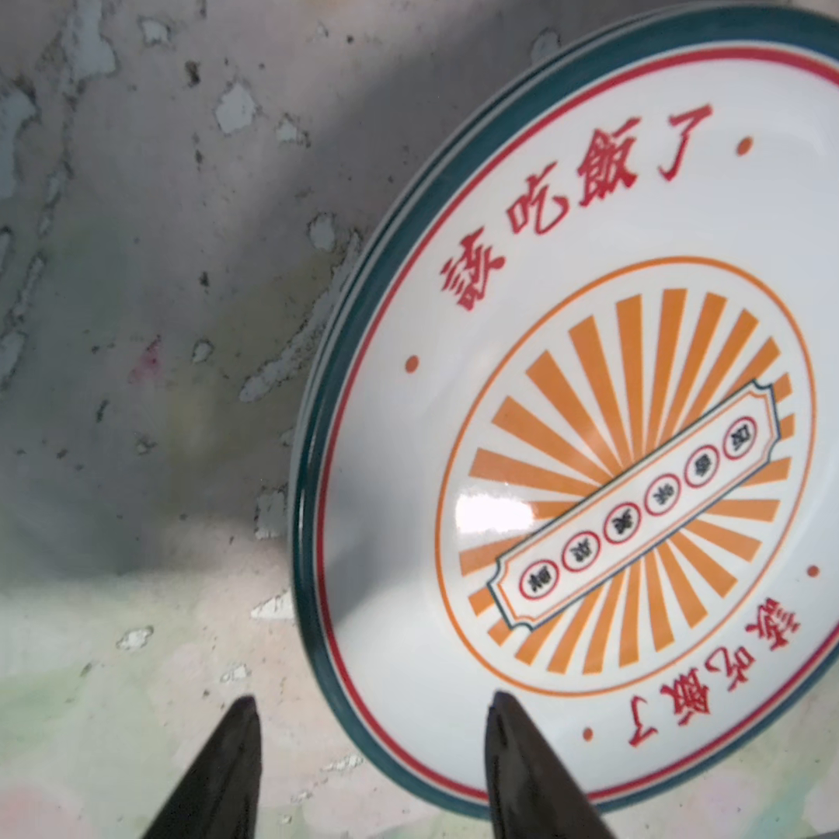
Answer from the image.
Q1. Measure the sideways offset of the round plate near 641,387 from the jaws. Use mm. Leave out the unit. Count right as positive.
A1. 63

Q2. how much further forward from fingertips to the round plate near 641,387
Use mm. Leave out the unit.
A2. 50

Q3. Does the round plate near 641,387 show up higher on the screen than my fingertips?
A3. yes

